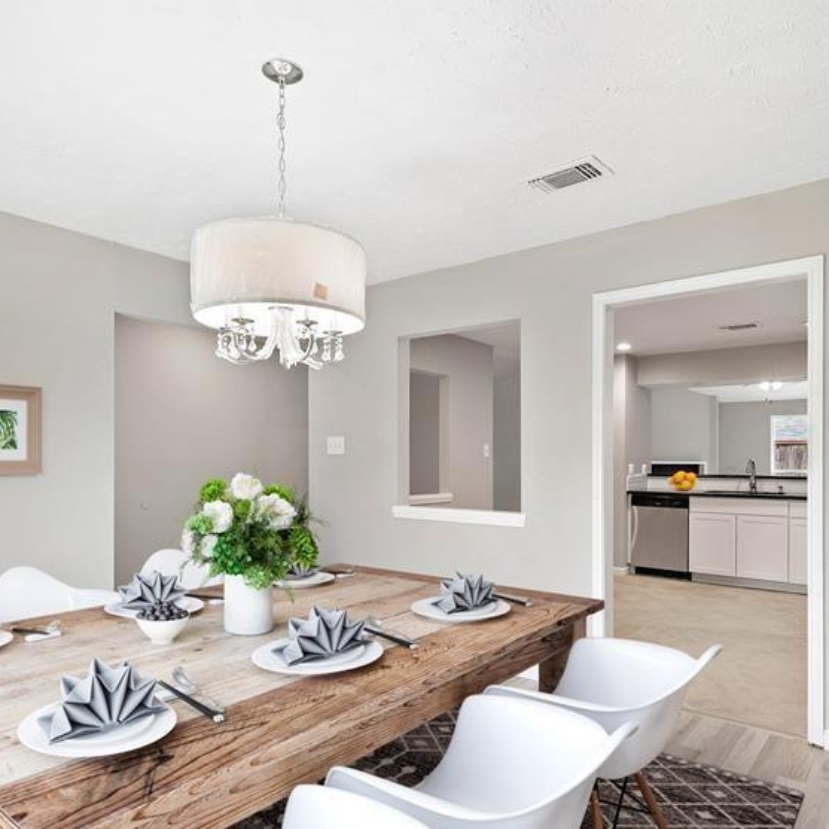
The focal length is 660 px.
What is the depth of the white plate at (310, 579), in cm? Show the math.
Opposite edges: (274, 583), (337, 576)
Physical size ≈ 25.2 cm
Apparent size = √((337 - 274)² + (583 - 576)²) = 63 px
Depth = focal length · physical size / apparent size = 660 · 25.2 / 63 = 264.0 cm
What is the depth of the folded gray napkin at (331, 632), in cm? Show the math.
Opposite edges: (283, 655), (369, 636)
Physical size ≈ 22.4 cm
Apparent size = √((369 - 283)² + (655 - 636)²) = 88 px
Depth = focal length · physical size / apparent size = 660 · 22.4 / 88 = 168.0 cm
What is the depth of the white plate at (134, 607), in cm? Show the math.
Opposite edges: (104, 609), (205, 605)
Physical size ≈ 33.1 cm
Apparent size = √((205 - 104)² + (609 - 605)²) = 101 px
Depth = focal length · physical size / apparent size = 660 · 33.1 / 101 = 216.3 cm
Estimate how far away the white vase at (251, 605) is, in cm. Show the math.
Opposite edges: (241, 576), (241, 636)
Physical size ≈ 17.4 cm
Apparent size = 636 - 576 = 60 px
Depth = focal length · physical size / apparent size = 660 · 17.4 / 60 = 191.4 cm
